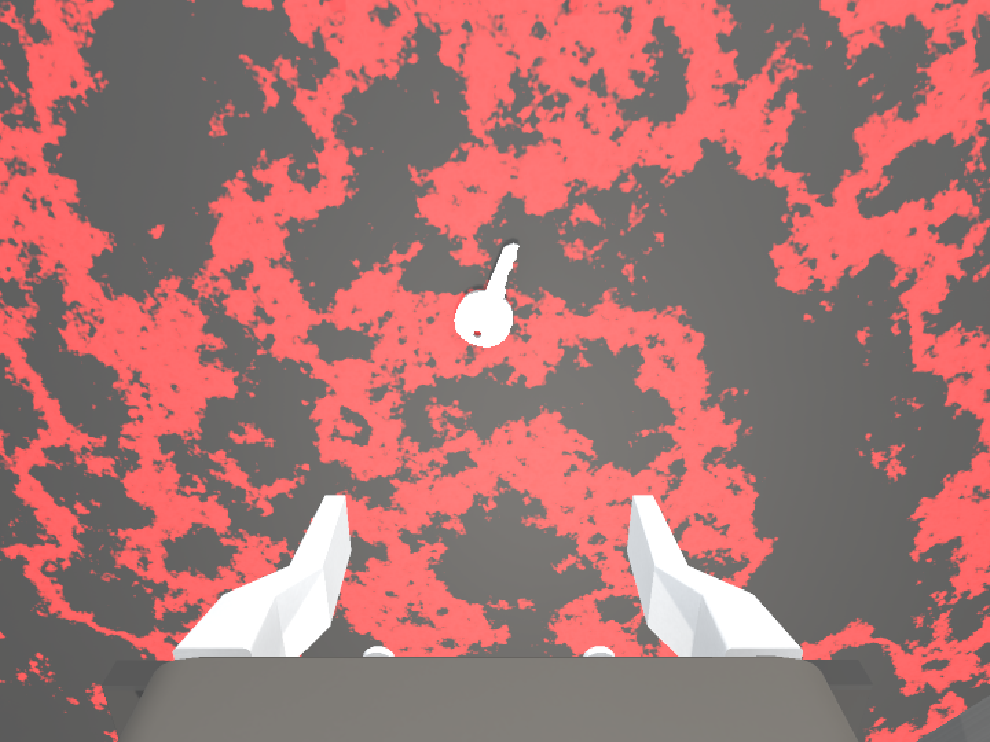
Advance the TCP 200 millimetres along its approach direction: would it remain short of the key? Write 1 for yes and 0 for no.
0
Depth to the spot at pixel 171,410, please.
332 millimetres
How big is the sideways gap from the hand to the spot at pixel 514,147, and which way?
right: 10 millimetres
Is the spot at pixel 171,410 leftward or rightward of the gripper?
left
